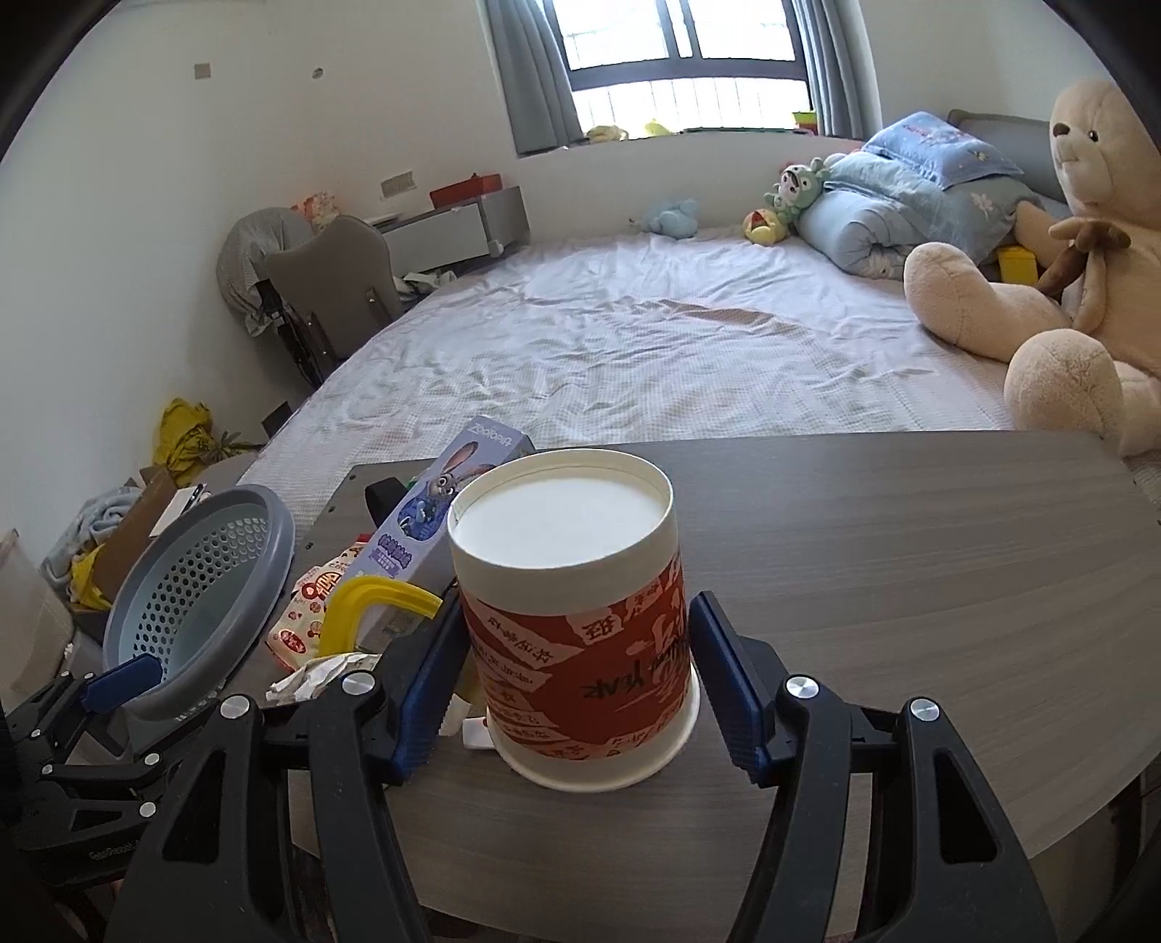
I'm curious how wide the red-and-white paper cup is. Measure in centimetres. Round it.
5 cm

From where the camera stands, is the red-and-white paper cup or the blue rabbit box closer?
The red-and-white paper cup

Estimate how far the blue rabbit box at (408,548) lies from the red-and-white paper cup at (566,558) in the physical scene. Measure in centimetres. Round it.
17 cm

